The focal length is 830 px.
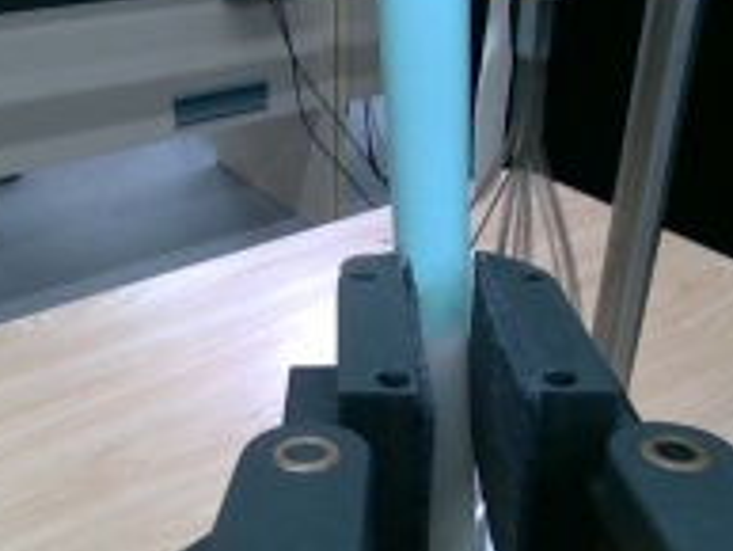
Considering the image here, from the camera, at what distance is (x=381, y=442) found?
0.08 m

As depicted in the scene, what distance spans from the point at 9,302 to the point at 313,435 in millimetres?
1775

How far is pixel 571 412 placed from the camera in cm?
7.7

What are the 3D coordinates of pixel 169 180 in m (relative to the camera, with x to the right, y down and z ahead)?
(-0.533, -0.256, 2.216)

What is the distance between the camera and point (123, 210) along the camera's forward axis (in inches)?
81.20

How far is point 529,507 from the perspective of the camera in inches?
3.16

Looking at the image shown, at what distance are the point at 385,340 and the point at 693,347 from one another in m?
0.52

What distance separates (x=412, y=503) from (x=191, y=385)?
17.84 inches

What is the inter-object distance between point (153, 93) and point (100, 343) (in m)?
1.11

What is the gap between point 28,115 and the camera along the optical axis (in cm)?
145.0

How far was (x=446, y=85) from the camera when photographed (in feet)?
0.31

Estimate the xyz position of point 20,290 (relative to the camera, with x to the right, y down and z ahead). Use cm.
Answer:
(-73.1, 3.2, 172.9)

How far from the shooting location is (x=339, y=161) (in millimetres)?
1862

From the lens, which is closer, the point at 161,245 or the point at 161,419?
the point at 161,419

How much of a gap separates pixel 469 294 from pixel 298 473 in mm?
42

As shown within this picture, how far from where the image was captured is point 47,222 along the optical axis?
6.565ft

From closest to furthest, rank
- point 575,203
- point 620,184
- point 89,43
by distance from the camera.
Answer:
point 620,184
point 575,203
point 89,43

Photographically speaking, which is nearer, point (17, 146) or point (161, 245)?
point (17, 146)

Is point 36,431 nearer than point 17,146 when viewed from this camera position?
Yes

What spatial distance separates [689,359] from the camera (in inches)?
21.56

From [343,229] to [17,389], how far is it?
29.9cm

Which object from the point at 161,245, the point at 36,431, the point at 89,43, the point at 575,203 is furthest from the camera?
the point at 161,245

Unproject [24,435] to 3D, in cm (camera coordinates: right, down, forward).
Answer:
(-19.8, 9.2, 47.3)
